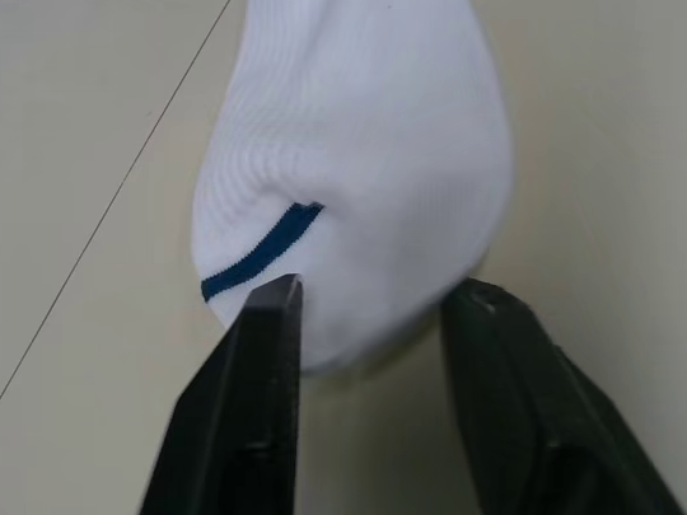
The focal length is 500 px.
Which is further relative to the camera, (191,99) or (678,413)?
(191,99)

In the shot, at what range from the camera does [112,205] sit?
0.557 feet

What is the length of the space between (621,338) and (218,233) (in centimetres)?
8.8

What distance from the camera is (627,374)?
0.306 feet

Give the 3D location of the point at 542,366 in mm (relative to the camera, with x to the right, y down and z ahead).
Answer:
(26, 14, 66)

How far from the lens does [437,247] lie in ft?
0.31

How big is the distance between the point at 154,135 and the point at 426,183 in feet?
0.39

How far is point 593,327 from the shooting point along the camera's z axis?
0.318 ft

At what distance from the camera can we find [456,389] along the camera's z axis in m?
0.08

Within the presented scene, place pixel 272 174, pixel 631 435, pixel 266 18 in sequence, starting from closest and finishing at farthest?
1. pixel 631 435
2. pixel 272 174
3. pixel 266 18

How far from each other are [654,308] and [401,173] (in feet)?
0.18

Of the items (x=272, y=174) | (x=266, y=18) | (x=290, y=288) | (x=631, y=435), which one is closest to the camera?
(x=631, y=435)

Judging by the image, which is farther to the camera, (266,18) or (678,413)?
(266,18)

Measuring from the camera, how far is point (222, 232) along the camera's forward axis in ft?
0.39

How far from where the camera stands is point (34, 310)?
16.1 cm

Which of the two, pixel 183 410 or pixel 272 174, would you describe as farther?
pixel 272 174

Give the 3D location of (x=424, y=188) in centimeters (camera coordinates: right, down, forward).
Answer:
(1.6, -1.4, 9.9)

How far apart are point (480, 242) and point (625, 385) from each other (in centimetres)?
3.7

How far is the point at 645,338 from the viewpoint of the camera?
3.74 inches

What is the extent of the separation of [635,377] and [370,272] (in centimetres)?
5.2

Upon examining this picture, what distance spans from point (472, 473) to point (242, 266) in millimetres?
63

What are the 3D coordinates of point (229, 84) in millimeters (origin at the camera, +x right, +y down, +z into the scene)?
(-36, -55, 157)

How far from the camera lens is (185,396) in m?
0.07
